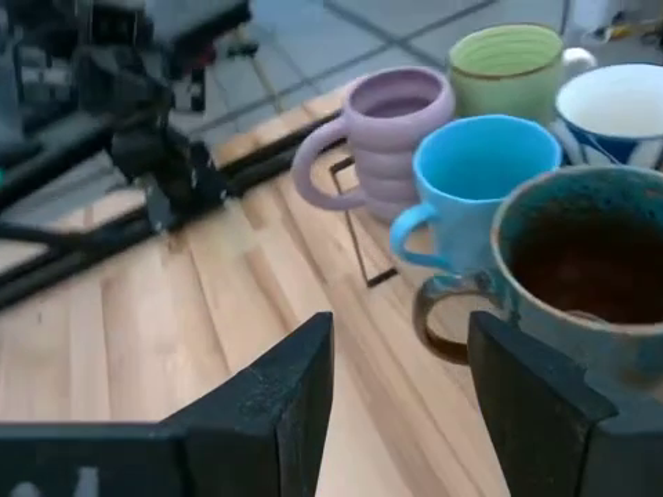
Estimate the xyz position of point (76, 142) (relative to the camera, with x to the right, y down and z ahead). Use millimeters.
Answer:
(-492, -205, 902)

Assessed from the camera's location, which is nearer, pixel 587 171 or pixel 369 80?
pixel 587 171

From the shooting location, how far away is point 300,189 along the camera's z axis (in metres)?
0.364

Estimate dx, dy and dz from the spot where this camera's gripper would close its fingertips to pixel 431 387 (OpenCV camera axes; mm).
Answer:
(81, 118, 329)

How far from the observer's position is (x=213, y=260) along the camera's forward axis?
2.130 feet

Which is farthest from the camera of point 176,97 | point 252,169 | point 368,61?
point 368,61

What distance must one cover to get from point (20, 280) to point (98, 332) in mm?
207

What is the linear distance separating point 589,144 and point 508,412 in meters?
0.228

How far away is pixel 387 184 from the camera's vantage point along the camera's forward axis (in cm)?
35.1

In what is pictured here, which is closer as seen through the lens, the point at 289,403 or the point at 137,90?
the point at 289,403

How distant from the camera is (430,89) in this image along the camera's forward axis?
0.336 metres

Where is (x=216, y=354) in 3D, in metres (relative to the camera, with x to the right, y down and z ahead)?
(-0.134, 0.124, 0.536)

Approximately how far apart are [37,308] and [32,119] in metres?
0.497

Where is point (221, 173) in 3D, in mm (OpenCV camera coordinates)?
(-179, -124, 753)

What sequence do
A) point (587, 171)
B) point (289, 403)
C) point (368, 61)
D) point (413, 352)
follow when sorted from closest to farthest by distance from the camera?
point (289, 403) → point (587, 171) → point (413, 352) → point (368, 61)

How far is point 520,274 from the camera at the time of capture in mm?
244

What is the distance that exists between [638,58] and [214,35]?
7.375 feet

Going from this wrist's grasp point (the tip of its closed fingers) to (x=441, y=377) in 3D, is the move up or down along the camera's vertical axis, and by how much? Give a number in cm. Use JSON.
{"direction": "down", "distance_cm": 11.0}

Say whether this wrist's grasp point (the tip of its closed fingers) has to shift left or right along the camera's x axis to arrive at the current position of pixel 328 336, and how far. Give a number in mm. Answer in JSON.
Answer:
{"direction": "left", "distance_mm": 19}

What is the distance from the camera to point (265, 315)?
0.556m

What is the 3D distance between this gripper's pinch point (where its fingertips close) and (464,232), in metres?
0.177

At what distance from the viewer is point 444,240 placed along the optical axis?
0.293m

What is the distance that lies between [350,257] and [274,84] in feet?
8.650

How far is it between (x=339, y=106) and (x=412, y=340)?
20.52 inches

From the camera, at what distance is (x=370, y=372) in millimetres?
466

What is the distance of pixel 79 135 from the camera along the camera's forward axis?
90.9 centimetres

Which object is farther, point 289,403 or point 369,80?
point 369,80
